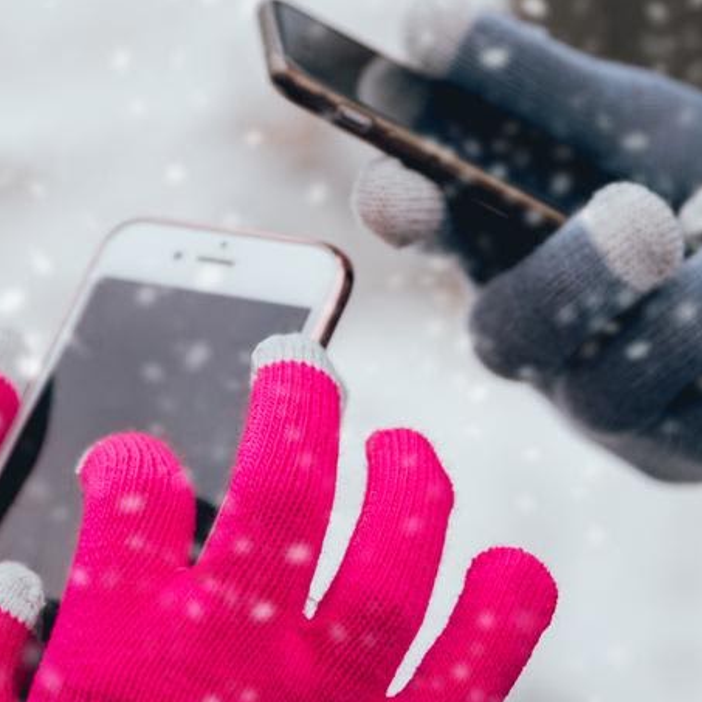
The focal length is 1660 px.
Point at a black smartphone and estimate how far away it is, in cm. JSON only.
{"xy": [430, 134], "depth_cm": 37.1}
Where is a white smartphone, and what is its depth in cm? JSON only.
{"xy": [127, 378], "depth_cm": 37.0}
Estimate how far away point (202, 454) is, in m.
0.354
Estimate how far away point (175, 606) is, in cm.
28.3
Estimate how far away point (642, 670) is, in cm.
51.7
